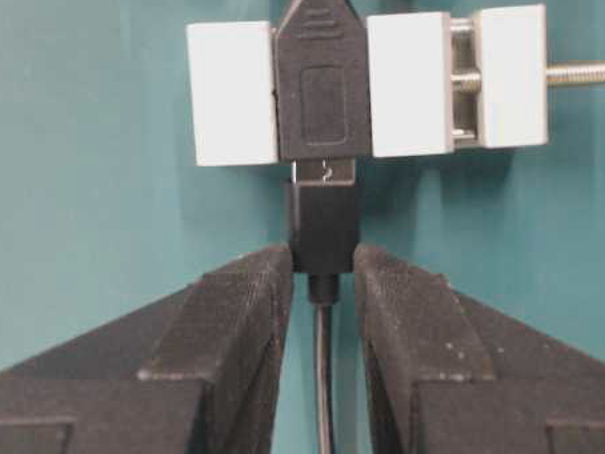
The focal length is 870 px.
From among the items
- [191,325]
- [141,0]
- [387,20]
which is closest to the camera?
[191,325]

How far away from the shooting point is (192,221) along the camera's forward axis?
17.7 centimetres

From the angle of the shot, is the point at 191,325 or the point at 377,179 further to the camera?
the point at 377,179

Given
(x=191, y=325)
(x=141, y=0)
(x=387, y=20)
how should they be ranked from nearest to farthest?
(x=191, y=325) → (x=387, y=20) → (x=141, y=0)

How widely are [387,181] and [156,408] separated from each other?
102 mm

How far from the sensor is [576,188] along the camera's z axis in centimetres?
17.4

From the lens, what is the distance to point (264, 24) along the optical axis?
0.168 meters

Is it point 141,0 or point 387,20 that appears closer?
point 387,20

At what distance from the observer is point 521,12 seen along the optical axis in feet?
0.501

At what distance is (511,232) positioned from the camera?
0.175 m

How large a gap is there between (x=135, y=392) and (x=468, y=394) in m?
0.033

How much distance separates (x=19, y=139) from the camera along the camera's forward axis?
0.582 feet

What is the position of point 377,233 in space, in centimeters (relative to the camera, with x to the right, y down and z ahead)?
(1.5, 0.1, 17.6)

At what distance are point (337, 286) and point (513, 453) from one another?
9.9 centimetres

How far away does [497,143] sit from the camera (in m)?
0.155

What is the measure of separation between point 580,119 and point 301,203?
58mm

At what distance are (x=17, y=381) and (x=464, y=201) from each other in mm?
109

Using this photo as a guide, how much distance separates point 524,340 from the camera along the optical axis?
0.100 metres

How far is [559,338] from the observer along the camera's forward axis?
176 mm

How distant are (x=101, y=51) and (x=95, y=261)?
0.042 meters

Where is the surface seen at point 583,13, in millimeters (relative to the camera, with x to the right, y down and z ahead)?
(56, -42, 172)

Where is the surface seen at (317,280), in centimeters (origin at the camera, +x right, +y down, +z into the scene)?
(0.3, 1.1, 17.2)
